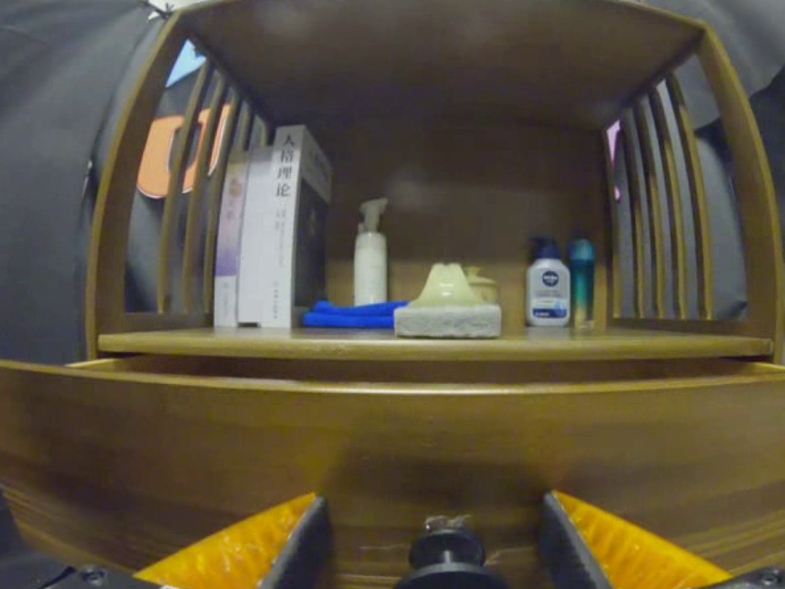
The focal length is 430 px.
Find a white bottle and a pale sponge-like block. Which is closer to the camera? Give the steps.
White bottle: pixel (371, 242), depth ≈ 55.0 cm
Pale sponge-like block: pixel (436, 319), depth ≈ 27.1 cm
Depths: 27.1 < 55.0
Answer: pale sponge-like block
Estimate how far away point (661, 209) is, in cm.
45.5
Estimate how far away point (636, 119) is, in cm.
46.5
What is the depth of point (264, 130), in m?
0.54
